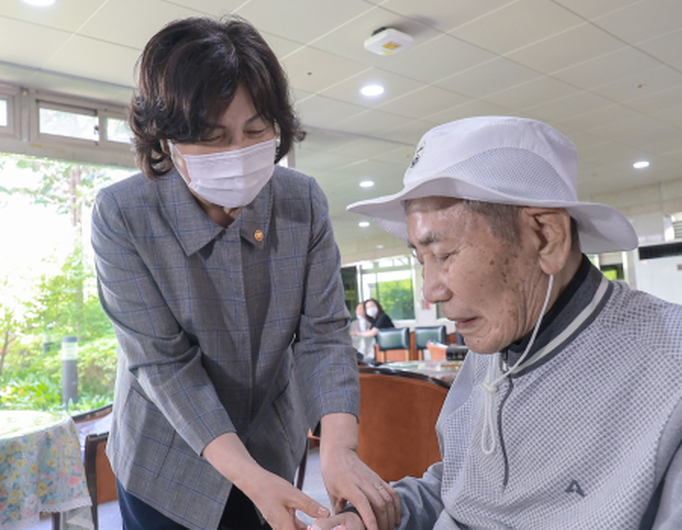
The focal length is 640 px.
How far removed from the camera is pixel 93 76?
5.33m

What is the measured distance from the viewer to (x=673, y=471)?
739 millimetres

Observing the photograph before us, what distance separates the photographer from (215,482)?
4.11 ft

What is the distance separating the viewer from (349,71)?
5.47 m

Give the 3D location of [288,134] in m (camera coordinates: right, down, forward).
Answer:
(-0.12, -0.29, 1.40)

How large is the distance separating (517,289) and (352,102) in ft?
18.1

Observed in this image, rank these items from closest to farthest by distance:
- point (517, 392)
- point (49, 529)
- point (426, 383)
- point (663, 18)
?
point (517, 392) < point (426, 383) < point (49, 529) < point (663, 18)

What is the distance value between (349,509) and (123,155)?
545 cm

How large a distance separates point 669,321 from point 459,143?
39 cm

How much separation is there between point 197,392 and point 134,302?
231 millimetres

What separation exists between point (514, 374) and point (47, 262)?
17.7 feet

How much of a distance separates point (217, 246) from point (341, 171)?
7.97 metres

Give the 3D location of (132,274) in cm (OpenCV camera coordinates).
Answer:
(-42, 2, 128)

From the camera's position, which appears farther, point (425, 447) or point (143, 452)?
point (425, 447)

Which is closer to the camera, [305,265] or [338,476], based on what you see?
[338,476]

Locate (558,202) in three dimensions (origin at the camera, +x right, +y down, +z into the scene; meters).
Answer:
(0.31, -0.09, 0.90)

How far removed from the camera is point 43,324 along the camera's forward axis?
216 inches

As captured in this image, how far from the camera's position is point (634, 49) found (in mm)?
5252

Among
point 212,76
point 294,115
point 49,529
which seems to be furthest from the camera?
point 49,529

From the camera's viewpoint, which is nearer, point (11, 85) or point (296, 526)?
point (296, 526)

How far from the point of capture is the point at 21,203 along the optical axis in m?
5.51

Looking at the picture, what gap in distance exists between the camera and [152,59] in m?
1.24

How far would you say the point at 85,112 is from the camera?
5814mm
